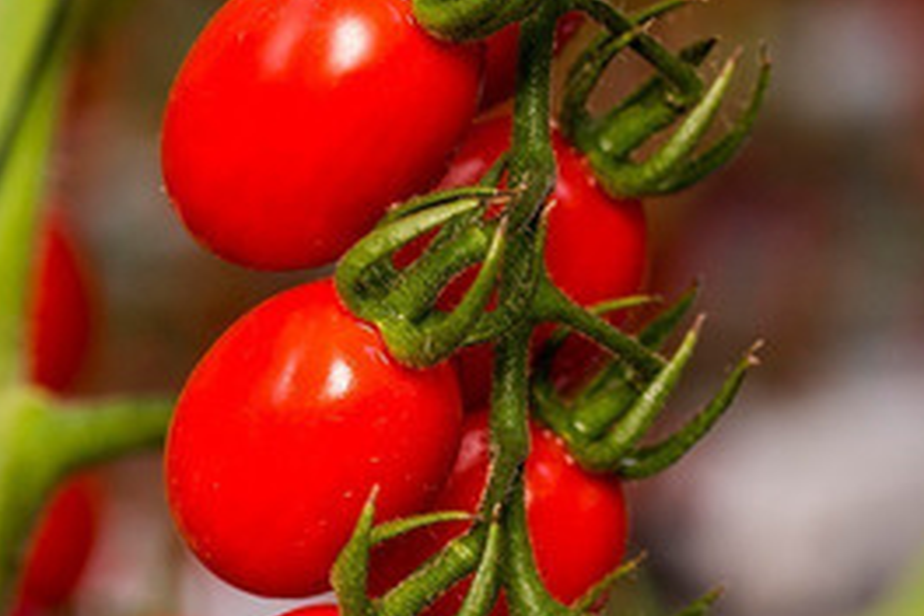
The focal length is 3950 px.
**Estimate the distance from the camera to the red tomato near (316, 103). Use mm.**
About 397 millimeters.

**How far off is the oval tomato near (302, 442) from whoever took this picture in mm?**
About 397 millimeters.

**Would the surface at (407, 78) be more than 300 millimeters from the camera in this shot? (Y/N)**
Y.

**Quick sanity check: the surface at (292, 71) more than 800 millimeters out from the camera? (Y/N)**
N.

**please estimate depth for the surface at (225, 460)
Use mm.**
About 403 millimeters.

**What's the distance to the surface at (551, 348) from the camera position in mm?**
About 416 millimeters.

